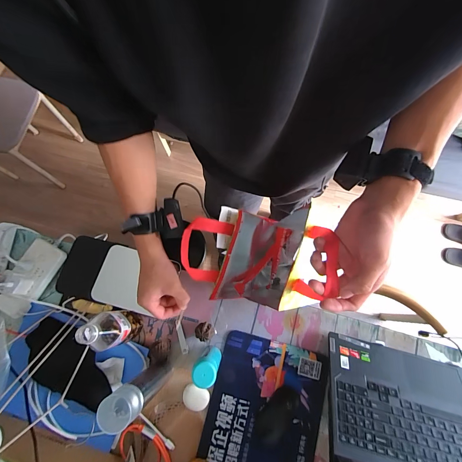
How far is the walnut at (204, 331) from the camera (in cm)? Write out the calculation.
Edges: (204, 321), (204, 342)
True size ≈ 4.8 cm
Size in the image = 342 − 321 = 21 px
Focal length ≈ 270 px
Depth = focal length × true size ÷ size in the image = 270 × 4.8 ÷ 21 = 61.7 cm
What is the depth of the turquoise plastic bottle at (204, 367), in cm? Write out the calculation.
Edges: (212, 346), (201, 388)
True size ≈ 8.9 cm
Size in the image = √((212 − 201)² + (388 − 346)²) = 43 px
Depth = focal length × true size ÷ size in the image = 270 × 8.9 ÷ 43 = 55.9 cm
